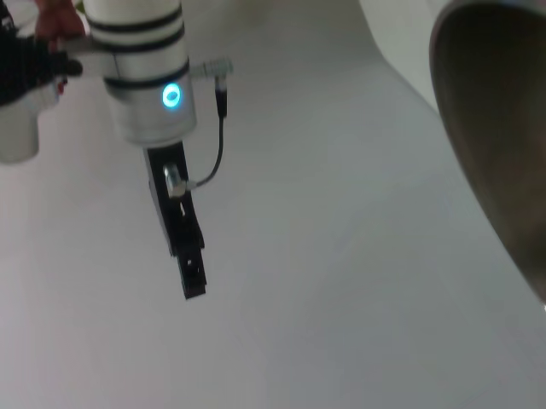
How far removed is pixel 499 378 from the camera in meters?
0.505

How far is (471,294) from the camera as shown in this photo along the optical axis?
1.805 feet

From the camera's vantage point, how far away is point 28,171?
30.18 inches

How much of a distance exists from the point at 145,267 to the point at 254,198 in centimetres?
16.2

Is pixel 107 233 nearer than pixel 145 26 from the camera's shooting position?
No

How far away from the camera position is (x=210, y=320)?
59.6 cm

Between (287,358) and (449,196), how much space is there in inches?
10.45

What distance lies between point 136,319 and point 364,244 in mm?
282

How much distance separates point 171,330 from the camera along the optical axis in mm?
601

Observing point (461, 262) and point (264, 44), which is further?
point (264, 44)

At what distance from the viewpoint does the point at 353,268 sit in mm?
590

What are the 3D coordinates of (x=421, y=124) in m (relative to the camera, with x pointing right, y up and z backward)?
(0.199, 0.106, -0.672)

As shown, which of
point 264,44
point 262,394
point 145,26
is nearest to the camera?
point 145,26

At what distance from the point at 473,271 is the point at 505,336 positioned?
2.91 inches

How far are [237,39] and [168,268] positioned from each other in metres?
0.388

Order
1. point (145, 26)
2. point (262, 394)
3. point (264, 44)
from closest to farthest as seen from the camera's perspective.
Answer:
1. point (145, 26)
2. point (262, 394)
3. point (264, 44)

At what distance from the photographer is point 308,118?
713 millimetres

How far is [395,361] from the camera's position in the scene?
0.532 meters

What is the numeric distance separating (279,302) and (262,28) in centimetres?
45.1

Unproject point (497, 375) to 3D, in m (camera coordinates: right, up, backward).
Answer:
(0.222, -0.163, -0.506)

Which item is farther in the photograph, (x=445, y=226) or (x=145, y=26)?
(x=445, y=226)

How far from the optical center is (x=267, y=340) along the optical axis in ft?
1.871

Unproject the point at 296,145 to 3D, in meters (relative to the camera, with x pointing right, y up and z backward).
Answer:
(0.039, 0.082, -0.694)
